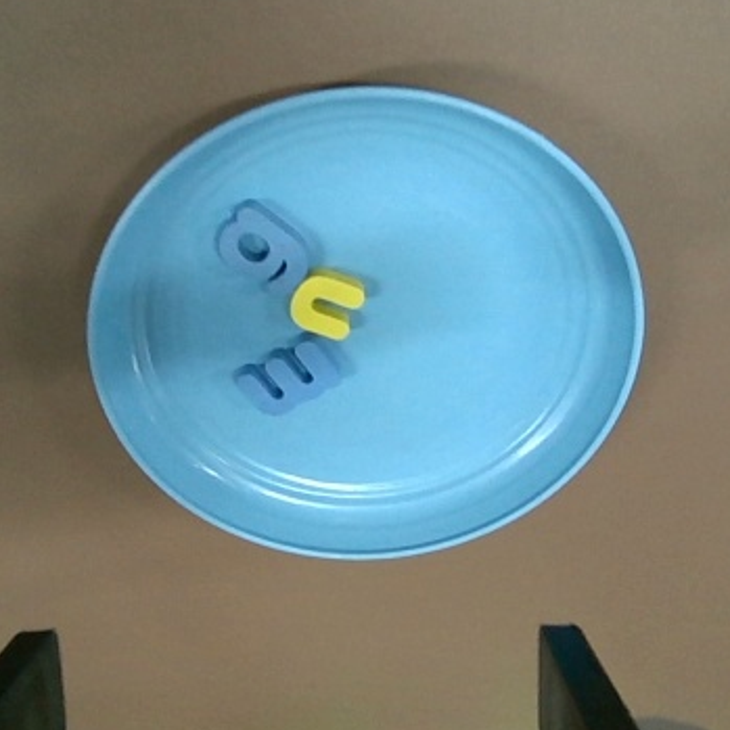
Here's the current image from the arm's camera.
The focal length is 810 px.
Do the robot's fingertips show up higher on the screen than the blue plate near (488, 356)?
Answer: no
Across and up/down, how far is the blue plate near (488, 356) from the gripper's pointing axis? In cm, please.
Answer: 6.4 centimetres to the right, then 3.7 centimetres up
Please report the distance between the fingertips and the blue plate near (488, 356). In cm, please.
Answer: approx. 17.2 centimetres
